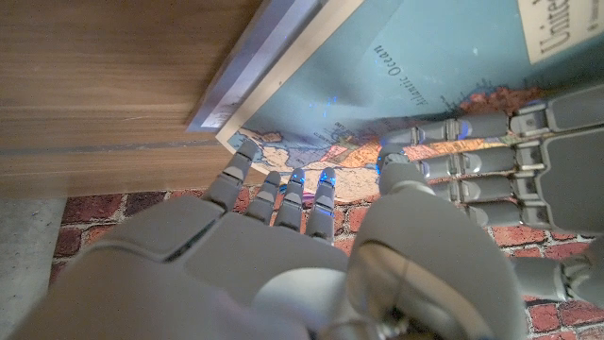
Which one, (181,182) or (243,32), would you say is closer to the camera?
(243,32)

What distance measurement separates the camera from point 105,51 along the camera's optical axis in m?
0.139

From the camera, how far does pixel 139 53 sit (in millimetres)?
144

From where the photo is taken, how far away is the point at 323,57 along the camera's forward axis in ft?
0.468

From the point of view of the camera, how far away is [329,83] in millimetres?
159

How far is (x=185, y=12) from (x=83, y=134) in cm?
21.5

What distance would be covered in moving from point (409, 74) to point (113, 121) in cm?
27.9

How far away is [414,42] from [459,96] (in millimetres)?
63

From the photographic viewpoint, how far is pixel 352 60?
0.142 meters

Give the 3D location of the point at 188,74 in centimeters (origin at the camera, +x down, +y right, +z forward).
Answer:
(-7.6, -9.3, 16.6)

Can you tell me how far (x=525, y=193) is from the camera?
0.483ft

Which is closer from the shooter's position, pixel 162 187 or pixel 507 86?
pixel 507 86

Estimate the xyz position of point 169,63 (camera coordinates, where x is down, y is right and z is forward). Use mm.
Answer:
(-78, -101, 155)

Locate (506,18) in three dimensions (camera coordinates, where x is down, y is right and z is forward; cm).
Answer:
(-8.0, 11.0, 11.4)

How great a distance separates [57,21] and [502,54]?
0.867 feet

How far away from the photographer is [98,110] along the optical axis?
197 mm

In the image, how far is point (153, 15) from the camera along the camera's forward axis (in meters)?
0.121

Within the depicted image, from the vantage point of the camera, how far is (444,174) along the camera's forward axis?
16.0 cm

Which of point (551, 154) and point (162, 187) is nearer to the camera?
point (551, 154)

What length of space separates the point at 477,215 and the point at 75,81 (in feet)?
1.050

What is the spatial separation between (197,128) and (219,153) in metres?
0.090
